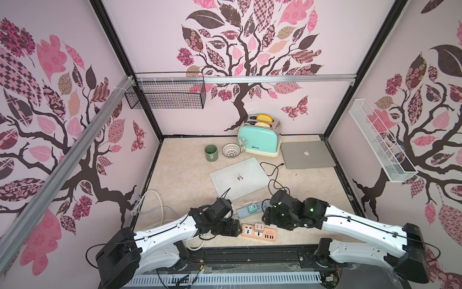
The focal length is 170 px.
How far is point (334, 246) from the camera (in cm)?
62.8
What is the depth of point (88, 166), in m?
0.67
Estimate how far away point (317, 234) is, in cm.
82.3
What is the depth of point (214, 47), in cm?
84.1
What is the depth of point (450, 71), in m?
0.56
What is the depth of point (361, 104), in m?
0.93
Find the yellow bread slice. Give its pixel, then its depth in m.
(260, 117), 1.072 m
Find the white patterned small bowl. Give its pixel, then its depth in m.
(231, 150), 1.132 m
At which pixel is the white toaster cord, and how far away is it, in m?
(242, 143), 1.045 m
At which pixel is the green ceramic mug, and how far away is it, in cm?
(211, 151), 107.7 cm
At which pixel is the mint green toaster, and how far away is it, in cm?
(261, 137), 102.2 cm
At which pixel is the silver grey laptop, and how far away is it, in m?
(296, 155), 1.115 m
